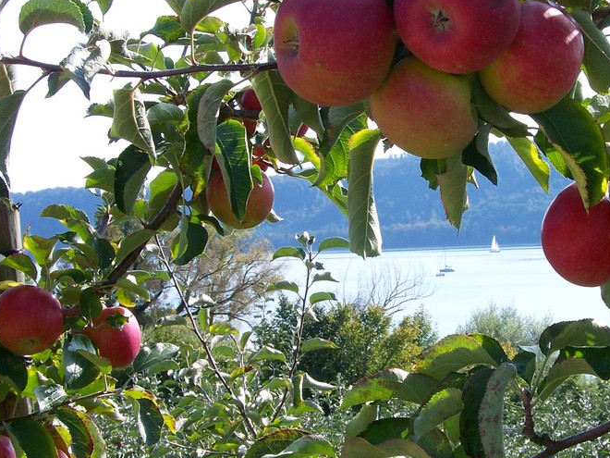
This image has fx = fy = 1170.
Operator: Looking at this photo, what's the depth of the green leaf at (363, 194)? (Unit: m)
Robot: 0.798
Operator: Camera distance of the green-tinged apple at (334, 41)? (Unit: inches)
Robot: 25.2
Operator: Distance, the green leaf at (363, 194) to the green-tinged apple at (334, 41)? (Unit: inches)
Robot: 6.9
